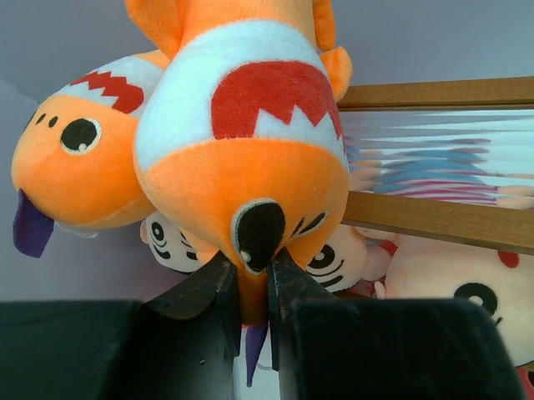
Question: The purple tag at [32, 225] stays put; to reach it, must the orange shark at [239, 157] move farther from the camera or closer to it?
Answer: farther

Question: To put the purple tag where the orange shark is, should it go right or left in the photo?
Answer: right

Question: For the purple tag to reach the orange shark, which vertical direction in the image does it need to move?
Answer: up

